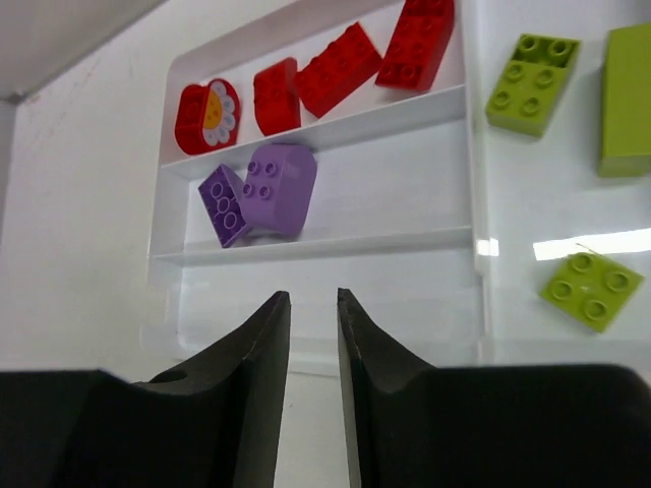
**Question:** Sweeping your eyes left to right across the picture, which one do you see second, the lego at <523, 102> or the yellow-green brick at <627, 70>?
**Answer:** the yellow-green brick

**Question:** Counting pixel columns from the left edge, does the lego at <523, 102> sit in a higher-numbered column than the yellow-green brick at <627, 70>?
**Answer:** no

